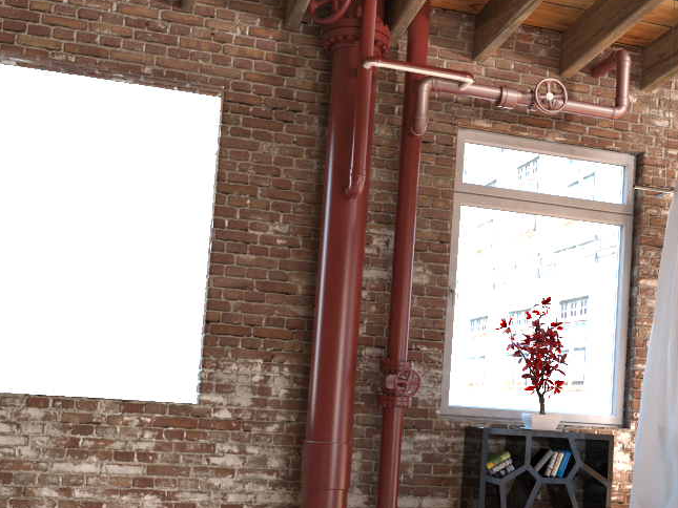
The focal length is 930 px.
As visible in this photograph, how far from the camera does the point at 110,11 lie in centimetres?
536

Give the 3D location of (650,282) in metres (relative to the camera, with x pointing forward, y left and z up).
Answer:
(5.88, -2.01, -0.18)

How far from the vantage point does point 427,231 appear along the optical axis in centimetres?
560

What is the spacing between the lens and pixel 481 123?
5769mm

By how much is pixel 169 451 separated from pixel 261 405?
0.56 m

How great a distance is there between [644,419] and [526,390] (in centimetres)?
140

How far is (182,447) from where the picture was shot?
16.7ft

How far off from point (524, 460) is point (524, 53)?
100 inches

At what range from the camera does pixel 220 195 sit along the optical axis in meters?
5.35

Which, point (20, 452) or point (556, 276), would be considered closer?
point (20, 452)

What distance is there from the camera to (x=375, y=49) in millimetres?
5355

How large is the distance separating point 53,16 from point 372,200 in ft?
6.57

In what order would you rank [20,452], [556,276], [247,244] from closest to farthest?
1. [20,452]
2. [247,244]
3. [556,276]

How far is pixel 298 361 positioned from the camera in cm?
531

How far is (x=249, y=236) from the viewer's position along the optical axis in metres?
5.35

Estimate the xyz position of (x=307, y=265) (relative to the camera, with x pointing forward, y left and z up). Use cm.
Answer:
(540, 18, -7)

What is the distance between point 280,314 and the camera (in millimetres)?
5330

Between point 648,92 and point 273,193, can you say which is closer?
point 273,193

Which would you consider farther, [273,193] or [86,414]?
[273,193]

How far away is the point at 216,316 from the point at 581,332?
232 centimetres

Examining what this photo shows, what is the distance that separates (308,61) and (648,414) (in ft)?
9.23

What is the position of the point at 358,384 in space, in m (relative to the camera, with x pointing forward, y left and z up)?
(5.37, -0.12, -0.76)

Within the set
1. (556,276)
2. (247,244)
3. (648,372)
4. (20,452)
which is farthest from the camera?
(556,276)
